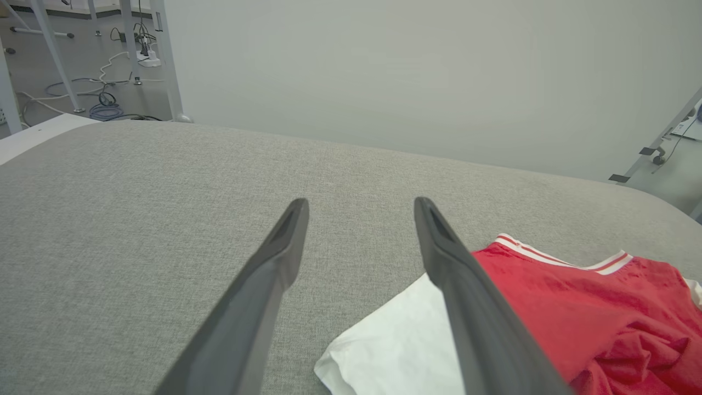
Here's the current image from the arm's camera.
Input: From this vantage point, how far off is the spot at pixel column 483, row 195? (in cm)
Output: 34.6 centimeters.
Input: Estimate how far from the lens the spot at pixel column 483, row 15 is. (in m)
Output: 0.490 meters.
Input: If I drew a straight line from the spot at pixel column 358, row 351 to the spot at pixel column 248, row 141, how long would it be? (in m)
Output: 0.298 meters.
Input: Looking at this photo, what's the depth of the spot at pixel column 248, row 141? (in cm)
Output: 36.7 centimeters.
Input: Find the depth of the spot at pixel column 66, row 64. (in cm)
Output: 134.8 centimeters.
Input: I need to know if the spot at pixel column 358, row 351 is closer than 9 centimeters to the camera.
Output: No.
